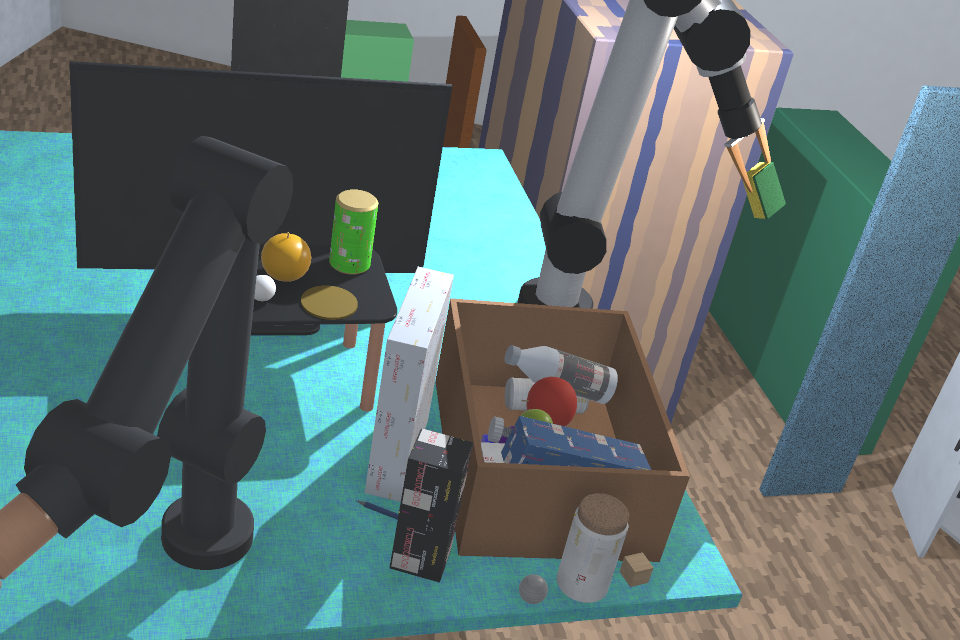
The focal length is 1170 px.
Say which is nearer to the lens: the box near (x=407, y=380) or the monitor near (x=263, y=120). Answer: the box
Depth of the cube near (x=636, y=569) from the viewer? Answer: about 1.64m
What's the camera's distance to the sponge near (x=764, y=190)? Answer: about 2.07m
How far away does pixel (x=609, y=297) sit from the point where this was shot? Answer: about 3.06m
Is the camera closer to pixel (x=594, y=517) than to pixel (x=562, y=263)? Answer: yes
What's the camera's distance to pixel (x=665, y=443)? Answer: about 1.69m
